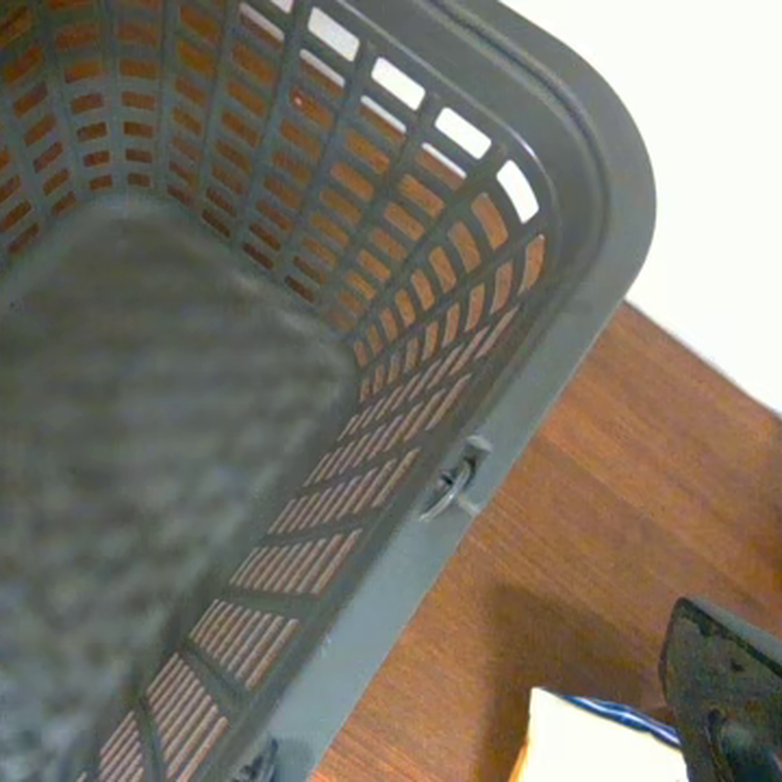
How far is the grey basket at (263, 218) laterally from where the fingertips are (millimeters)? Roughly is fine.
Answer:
Left: 37 millimetres
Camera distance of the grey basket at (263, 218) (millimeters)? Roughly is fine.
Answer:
447 millimetres
